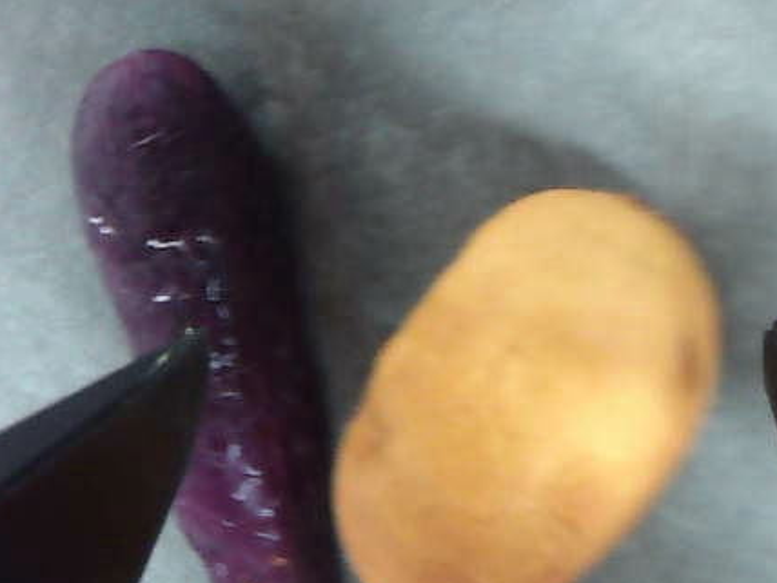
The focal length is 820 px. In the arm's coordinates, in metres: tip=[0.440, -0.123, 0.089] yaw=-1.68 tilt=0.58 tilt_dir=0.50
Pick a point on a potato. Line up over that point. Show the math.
Potato: at (531, 405)
Spot straight below the gripper: (520, 345)
Gap right in the picture ≈ 0.001 m
Gap up in the picture ≈ -0.011 m
Picture right, in the arm's axes = (cos(yaw), sin(yaw)) = (cos(-1.68), sin(-1.68)) = (-0.109, -0.994)
Picture up, in the arm's axes = (-sin(yaw), cos(yaw)) = (0.994, -0.109)
Move = gap right × picture right + gap up × picture up = 0.001 × (-0.109, -0.994) + (-0.011) × (0.994, -0.109) = (-0.011, 0.000) m
Target = tip + move = (0.440, -0.123) + (-0.011, 0.000) = (0.429, -0.123) m
Distance to move = √((-0.011)² + 0.000²) = 0.011 m
Lined up already (within 0.02 m)? 0.011 < 0.02, so yes
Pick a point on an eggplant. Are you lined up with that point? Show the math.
Eggplant: at (206, 296)
Spot straight below the gripper: (520, 345)
Gap right in the picture ≈ -0.084 m
Gap up in the picture ≈ 0.008 m
Picture right, in the arm's axes = (cos(yaw), sin(yaw)) = (cos(-1.68), sin(-1.68)) = (-0.109, -0.994)
Picture up, in the arm's axes = (-sin(yaw), cos(yaw)) = (0.994, -0.109)
Move = gap right × picture right + gap up × picture up = -0.084 × (-0.109, -0.994) + 0.008 × (0.994, -0.109) = (0.017, 0.083) m
Target = tip + move = (0.440, -0.123) + (0.017, 0.083) = (0.457, -0.040) m
Distance to move = √(0.017² + 0.083²) = 0.085 m
Lined up (within 0.02 m)? 0.085 ≥ 0.02, so no
